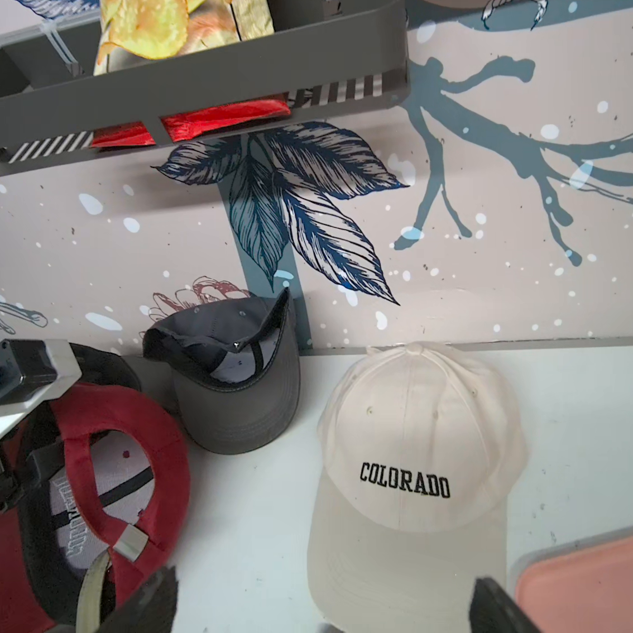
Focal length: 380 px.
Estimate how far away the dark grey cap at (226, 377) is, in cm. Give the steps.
Actual size ≈ 20.8 cm
Endpoints: (213, 302), (240, 453)
Apparent size = √((240 − 213)² + (453 − 302)²) = 153 px
Depth = focal length × actual size ÷ apparent size = 380 × 20.8 ÷ 153 = 51.7 cm
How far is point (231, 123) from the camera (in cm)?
28.9
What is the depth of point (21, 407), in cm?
25.3
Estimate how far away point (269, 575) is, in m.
0.34
